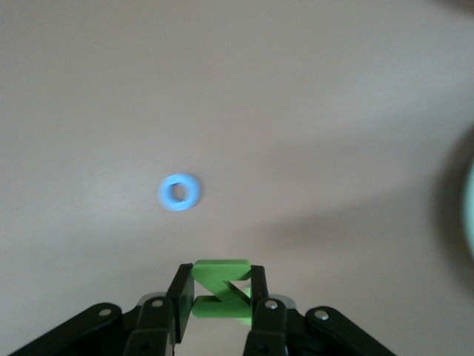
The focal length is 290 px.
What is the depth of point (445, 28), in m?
0.23
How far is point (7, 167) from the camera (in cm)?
26.1
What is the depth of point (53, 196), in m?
0.26
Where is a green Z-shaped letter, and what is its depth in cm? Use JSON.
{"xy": [215, 274], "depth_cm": 14.7}
